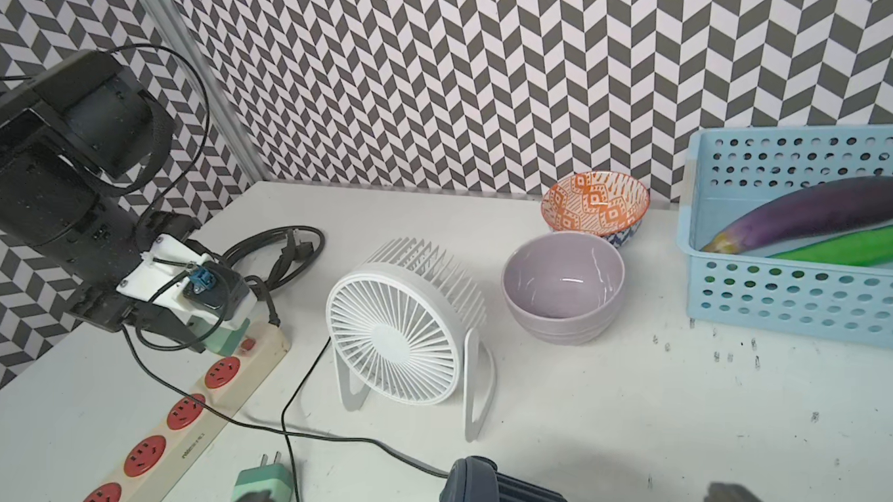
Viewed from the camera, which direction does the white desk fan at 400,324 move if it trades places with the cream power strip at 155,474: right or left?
left
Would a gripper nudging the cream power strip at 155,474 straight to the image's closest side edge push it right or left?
left
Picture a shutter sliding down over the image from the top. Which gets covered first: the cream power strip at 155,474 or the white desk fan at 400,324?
the white desk fan
